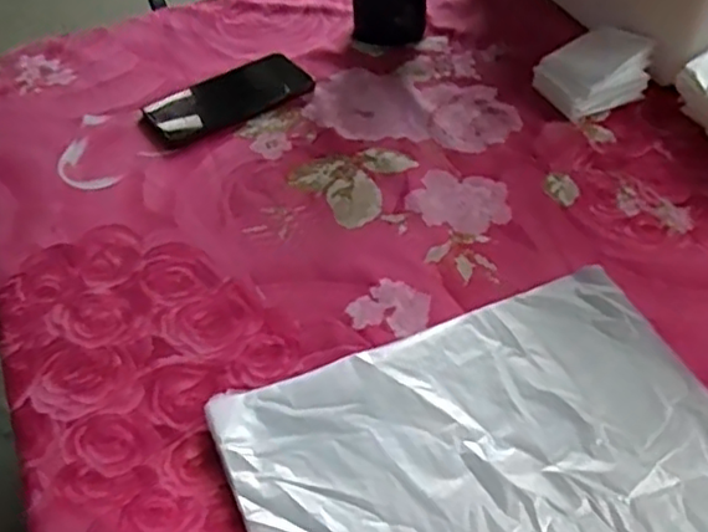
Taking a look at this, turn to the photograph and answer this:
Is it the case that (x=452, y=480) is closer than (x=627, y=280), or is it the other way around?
(x=452, y=480)

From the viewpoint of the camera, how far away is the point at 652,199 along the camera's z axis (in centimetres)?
64.0

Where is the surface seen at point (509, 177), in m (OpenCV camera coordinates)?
(0.134, -0.076, 0.660)

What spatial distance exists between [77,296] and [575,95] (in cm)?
46.0

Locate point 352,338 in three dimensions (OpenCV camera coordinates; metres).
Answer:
(-0.001, 0.053, 0.549)

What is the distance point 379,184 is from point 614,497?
32.5cm

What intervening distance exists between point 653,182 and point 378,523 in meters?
0.389

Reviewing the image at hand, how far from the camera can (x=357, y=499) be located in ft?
1.506

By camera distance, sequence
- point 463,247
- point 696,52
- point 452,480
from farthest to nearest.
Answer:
1. point 696,52
2. point 463,247
3. point 452,480

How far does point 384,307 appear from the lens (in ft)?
1.866

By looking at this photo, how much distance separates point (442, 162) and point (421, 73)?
0.132m

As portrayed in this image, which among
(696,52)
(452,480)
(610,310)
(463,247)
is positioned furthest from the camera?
(696,52)

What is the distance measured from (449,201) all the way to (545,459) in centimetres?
24.5

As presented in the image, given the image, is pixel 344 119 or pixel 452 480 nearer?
pixel 452 480

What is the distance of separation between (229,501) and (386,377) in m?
0.135

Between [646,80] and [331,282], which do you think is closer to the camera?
[331,282]

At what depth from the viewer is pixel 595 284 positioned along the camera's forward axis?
1.834ft

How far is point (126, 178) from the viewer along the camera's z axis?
0.674m

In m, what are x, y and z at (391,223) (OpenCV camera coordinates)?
(0.031, -0.035, 0.632)

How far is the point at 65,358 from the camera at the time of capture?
0.549 metres

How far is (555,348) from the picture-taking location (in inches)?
20.90

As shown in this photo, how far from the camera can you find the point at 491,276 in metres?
0.594

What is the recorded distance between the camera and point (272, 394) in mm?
512
